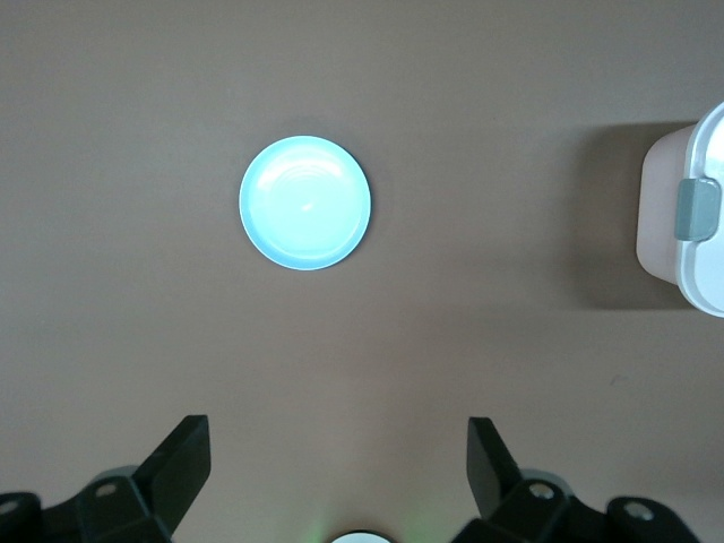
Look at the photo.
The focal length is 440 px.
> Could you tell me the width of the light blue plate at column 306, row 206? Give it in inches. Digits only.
7.2
